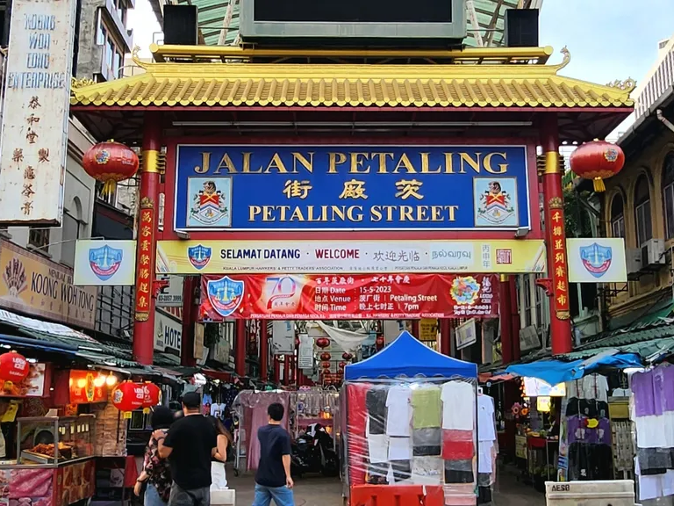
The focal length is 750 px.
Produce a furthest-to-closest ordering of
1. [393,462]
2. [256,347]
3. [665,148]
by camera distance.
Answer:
[256,347] > [665,148] > [393,462]

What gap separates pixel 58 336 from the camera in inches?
531

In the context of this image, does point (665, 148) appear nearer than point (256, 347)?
Yes

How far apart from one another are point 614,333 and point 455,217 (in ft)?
17.8

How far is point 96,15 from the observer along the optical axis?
2198cm

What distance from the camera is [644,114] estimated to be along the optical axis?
675 inches

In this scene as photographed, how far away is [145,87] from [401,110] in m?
5.35

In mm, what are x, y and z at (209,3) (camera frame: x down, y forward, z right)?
(-7349, 22381, -3768)

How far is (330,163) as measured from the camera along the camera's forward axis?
1589 cm

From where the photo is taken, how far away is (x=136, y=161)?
15.0 meters

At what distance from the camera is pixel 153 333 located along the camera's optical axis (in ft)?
50.5

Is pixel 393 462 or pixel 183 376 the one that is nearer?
pixel 393 462

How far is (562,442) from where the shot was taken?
13.7 m

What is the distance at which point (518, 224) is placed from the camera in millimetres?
15425

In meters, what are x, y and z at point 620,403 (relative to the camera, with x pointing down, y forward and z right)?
(2.79, 13.87, 5.24)

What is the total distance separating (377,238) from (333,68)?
4076mm

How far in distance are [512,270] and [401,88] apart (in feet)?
14.7

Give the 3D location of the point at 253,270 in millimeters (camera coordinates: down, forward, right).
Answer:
(344, 15226, -1684)

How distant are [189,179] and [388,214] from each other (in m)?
4.19

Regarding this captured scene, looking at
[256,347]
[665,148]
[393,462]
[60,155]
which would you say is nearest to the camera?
[393,462]

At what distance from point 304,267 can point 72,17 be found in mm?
6953

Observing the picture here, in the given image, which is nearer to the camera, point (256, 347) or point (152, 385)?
point (152, 385)

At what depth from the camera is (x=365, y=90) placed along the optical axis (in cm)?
1578
